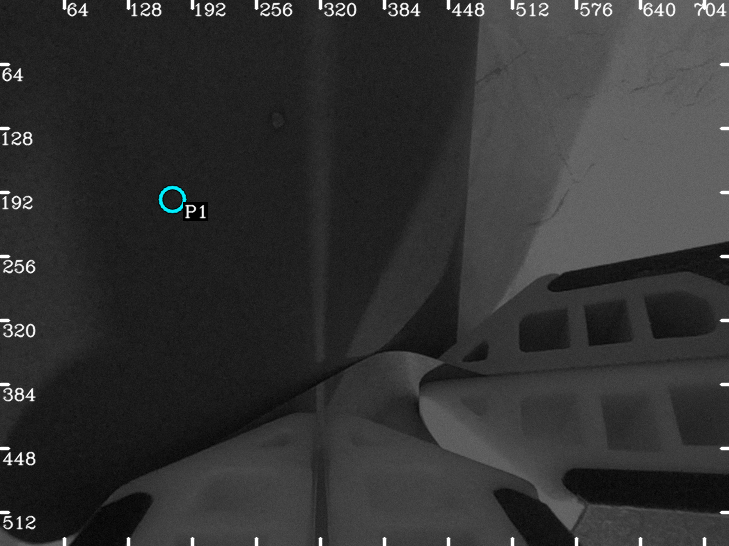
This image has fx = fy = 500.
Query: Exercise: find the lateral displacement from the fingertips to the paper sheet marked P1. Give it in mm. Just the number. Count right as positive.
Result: -21
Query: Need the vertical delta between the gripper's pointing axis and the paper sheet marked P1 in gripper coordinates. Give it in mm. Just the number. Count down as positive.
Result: -48
